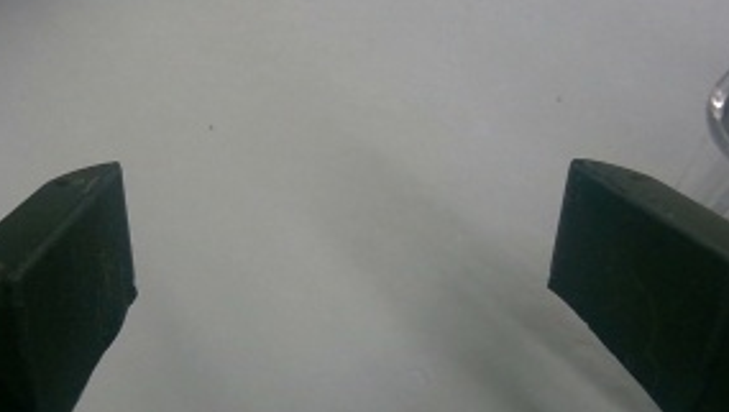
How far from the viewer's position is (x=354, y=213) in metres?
0.17

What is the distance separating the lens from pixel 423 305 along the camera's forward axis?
150 millimetres

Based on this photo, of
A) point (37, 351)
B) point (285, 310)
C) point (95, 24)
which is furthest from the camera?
point (95, 24)

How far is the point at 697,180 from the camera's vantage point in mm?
149

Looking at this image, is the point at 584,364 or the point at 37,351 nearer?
the point at 37,351

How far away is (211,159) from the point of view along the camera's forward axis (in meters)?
0.18

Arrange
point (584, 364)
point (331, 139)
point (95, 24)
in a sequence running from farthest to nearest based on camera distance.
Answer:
point (95, 24), point (331, 139), point (584, 364)

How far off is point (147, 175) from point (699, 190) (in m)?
0.16

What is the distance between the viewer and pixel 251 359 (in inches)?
6.05

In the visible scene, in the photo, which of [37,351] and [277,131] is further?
[277,131]

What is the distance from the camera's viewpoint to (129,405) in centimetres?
15.5

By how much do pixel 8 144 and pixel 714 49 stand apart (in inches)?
9.65

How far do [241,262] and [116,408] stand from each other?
0.06 m

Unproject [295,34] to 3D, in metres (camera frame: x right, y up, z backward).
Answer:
(-0.025, 0.062, -0.200)

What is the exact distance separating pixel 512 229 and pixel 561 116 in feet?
0.12

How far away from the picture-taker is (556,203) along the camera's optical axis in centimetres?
15.4

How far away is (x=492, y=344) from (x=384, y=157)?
0.06m

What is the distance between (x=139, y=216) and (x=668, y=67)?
6.56 inches

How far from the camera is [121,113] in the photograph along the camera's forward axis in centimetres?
20.4

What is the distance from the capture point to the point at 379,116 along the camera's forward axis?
0.18 m

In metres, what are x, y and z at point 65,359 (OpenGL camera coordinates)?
(-0.041, -0.021, -0.073)

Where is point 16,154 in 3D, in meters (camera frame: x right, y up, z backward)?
(-0.139, 0.021, -0.208)
